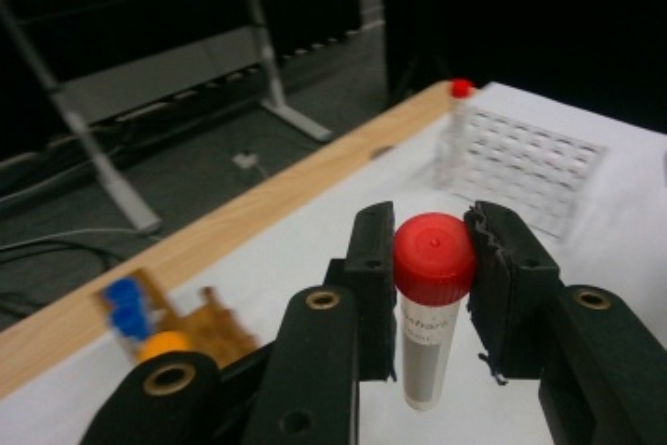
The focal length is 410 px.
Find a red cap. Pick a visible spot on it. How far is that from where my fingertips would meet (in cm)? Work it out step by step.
Where the fingertips would meet: pixel (429, 250), depth ≈ 11.4 cm
Red cap: pixel (435, 252), depth ≈ 9.0 cm
Ahead = object depth - fingertip depth = 9.0 - 11.4 = -2.4 cm
Right of the fingertips ≈ -0.1 cm
Down from the fingertips ≈ -0.1 cm
Distance = √(ahead² + right² + down²) = √((-2.4)² + (-0.1)² + (-0.1)²) = 2.4 cm
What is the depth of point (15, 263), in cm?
127.1
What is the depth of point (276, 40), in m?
2.23
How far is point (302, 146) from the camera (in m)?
1.68
